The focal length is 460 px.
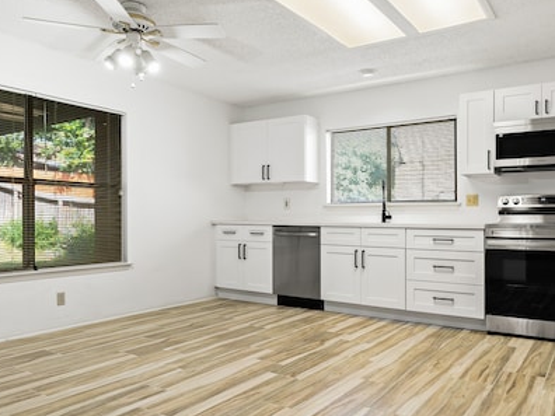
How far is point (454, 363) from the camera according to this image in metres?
3.00

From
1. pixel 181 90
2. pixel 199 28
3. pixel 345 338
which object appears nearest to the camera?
pixel 199 28

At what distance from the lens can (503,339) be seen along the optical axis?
11.9 ft

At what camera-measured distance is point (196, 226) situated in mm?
5415

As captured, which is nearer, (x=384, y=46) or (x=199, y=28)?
(x=199, y=28)

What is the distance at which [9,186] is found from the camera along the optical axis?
3838mm

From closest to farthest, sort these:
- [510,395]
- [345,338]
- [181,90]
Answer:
[510,395] → [345,338] → [181,90]

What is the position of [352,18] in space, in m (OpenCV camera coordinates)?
(0.57, -1.42, 3.47)

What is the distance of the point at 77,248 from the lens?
431cm

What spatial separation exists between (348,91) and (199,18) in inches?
91.8

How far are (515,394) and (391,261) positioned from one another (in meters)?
1.97

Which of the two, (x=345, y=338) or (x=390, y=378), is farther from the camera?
(x=345, y=338)

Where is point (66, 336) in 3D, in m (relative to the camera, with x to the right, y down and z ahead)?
(-1.72, 1.06, 3.76)

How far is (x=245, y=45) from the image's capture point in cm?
391

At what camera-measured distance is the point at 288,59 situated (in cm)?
427

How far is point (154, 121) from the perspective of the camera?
4.97 meters

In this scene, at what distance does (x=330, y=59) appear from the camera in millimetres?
4250

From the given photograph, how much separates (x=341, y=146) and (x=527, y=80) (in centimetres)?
205

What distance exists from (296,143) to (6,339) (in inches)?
135

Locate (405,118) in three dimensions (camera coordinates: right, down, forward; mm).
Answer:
(1392, -967, 4916)

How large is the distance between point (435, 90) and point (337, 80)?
1026 millimetres

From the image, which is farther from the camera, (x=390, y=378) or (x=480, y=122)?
(x=480, y=122)

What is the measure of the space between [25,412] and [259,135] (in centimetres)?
402
